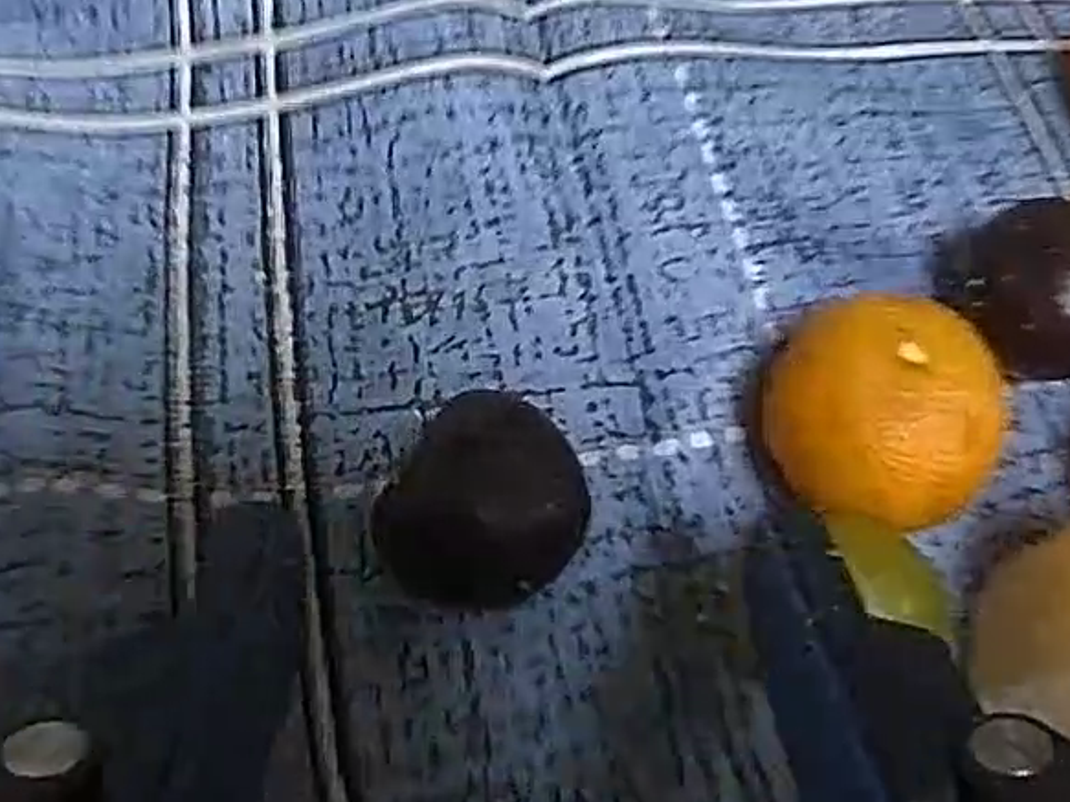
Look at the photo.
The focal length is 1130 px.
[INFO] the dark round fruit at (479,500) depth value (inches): 5.1
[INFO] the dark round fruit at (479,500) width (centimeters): 2.8
